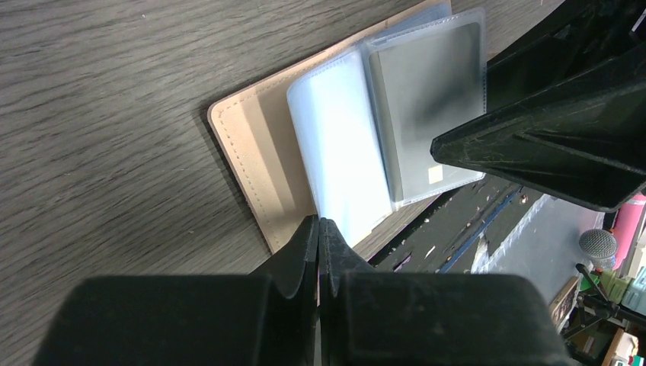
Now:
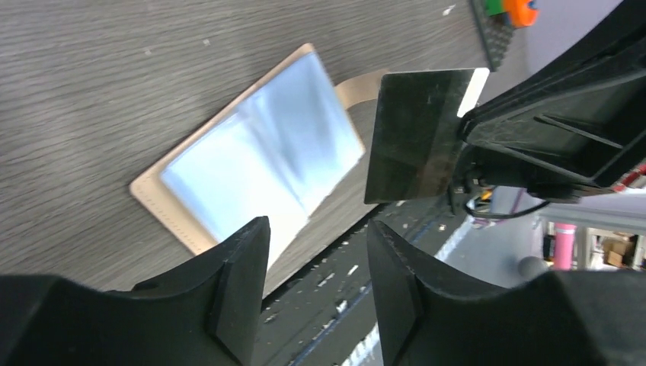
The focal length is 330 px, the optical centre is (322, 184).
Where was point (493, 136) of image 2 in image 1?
moved
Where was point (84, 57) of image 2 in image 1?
out of view
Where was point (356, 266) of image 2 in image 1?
[434, 247]
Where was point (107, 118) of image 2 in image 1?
[138, 46]
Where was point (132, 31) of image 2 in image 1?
out of view
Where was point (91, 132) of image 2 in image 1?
[116, 68]
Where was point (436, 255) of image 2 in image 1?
[514, 229]
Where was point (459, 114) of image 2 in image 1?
out of view
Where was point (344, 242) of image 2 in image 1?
[426, 220]
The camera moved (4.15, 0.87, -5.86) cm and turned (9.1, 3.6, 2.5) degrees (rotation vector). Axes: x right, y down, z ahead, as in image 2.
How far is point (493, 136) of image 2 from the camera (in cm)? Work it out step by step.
In image 1: it moved, so can't triangulate
Depth by eye ≈ 17.1 cm
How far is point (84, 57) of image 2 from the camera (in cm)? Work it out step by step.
In image 1: out of view, so can't triangulate
Depth by eye ≈ 15.4 cm
